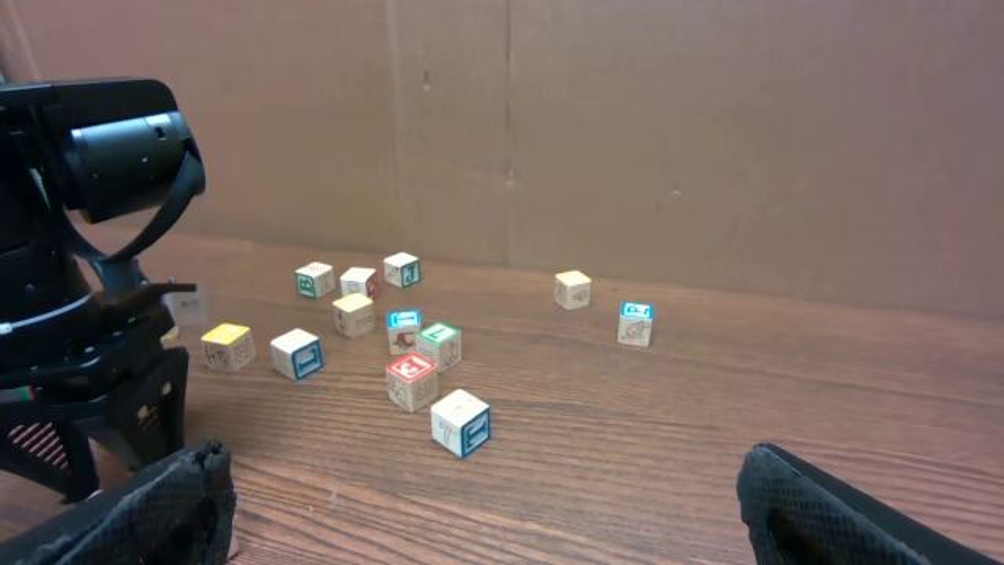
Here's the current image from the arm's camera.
Q1. Can you tell me if the white-and-blue cube located at [636, 311] is right or left of the cream cube located at [461, 415] in this shot?
A1. right

Q2. To bring the red-faced cube located at [413, 379] to the white-and-blue cube located at [636, 311], is the motion to the right or to the left in the image?
A2. right

Q3. The white-and-blue cube located at [636, 311] stays where it is. Does the cream cube located at [461, 415] need to move up or down in the image to get there?
A3. up

Q4. Does the cream cube located at [461, 415] have a width larger than 3 cm?
A4. Yes

